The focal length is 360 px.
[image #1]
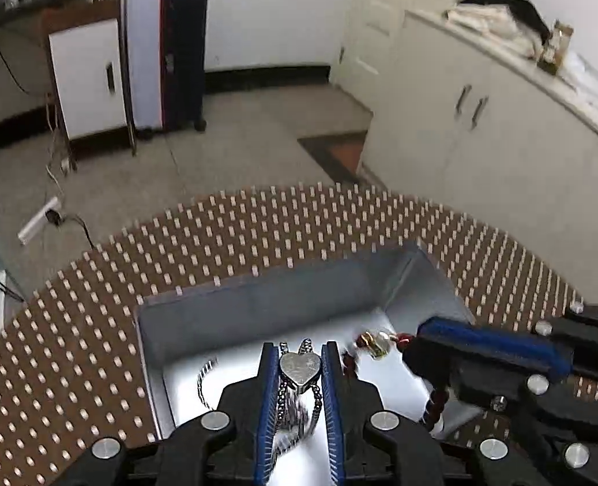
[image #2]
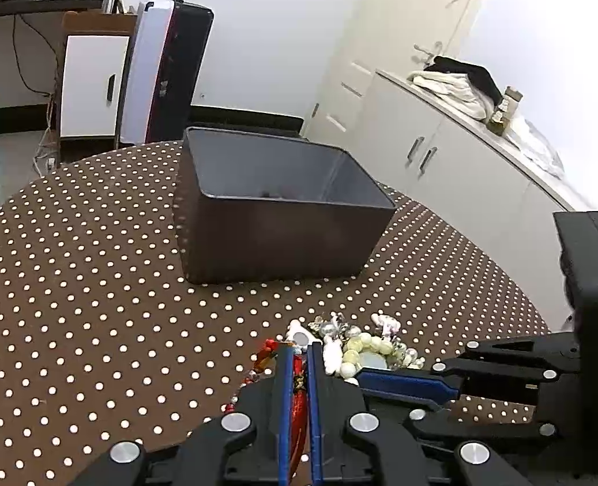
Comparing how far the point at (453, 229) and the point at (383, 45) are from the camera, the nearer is the point at (453, 229).
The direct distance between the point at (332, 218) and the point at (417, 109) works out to 1109 millimeters.
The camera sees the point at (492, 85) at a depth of 1136 millimeters.
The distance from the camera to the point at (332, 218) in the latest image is 228 millimeters.
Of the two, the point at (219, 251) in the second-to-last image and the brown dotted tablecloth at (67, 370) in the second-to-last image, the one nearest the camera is the brown dotted tablecloth at (67, 370) in the second-to-last image.
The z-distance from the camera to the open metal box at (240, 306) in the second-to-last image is 160 millimeters.
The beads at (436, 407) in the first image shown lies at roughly 116 millimeters from the camera.
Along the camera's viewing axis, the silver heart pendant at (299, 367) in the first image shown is 115 millimeters out.
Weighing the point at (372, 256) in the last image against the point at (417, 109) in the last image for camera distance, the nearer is the point at (372, 256) in the last image.
